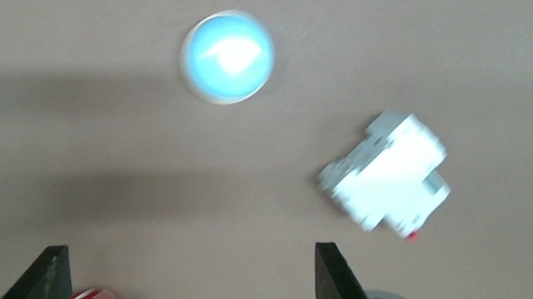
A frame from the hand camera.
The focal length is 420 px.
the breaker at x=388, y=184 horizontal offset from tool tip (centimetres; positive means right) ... +12.9
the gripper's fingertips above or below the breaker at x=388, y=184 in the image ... below
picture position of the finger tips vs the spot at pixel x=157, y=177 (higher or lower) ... lower
